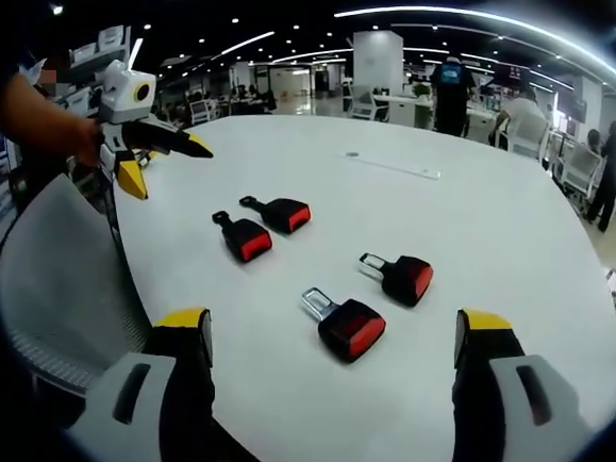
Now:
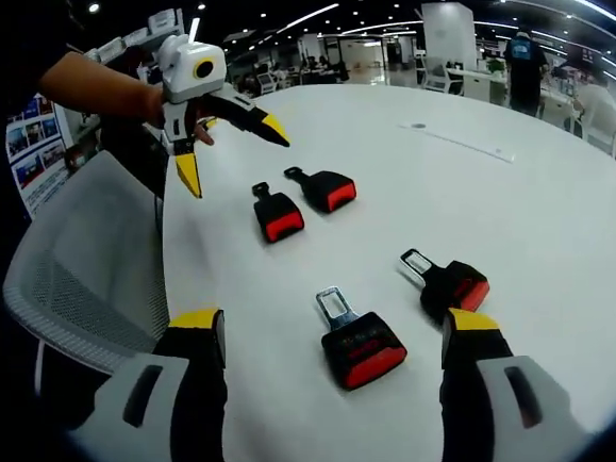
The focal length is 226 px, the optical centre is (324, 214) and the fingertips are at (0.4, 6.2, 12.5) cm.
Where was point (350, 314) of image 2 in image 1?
[333, 304]
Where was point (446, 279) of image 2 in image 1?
[399, 270]
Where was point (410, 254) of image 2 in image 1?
[366, 257]
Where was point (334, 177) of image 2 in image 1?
[290, 203]
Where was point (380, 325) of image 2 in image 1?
[361, 307]
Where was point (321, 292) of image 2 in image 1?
[305, 292]
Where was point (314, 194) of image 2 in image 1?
[274, 218]
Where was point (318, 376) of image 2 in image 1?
[319, 358]
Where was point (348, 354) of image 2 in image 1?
[343, 330]
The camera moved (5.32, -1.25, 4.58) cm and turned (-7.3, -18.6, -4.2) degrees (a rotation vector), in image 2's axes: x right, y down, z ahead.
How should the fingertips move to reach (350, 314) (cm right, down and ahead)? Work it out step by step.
In image 1: (333, 304)
Lens distortion: small
Corrected for the turn = (333, 304) rotated by (7.3, 18.6, 4.2) degrees = (402, 280)
Parallax in x = 402 − 350 = 52 px
Pixels from centre = 402 − 324 = 78 px
Depth = (focal length × move right − pixels from centre × move ahead) ÷ parallax = (226 × 5.32 − 78 × 4.58) ÷ 52 = (1202.32 − 357.24) ÷ 52 = 845.08 ÷ 52 = 16.3 cm
Right of the camera ≈ 2.1 cm
Down from the camera ≈ 7.8 cm
From the fingertips = (right, down, depth) − fingertips = (2.1, 7.8, 16.3) − (0.4, 6.2, 12.5) = (1.7, 1.6, 3.8) cm
Between the fingers? no
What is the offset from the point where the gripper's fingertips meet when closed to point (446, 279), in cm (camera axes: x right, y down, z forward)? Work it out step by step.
In image 1: (399, 270)
Lens distortion: too large to triangulate
Depth by eye ≈ 16.2 cm
Right of the camera ≈ 10.2 cm
Down from the camera ≈ 5.4 cm
From the fingertips = (right, down, depth) − fingertips = (10.2, 5.4, 16.2) − (0.4, 6.2, 12.5) = (9.8, -0.8, 3.7) cm
Between the fingers? no
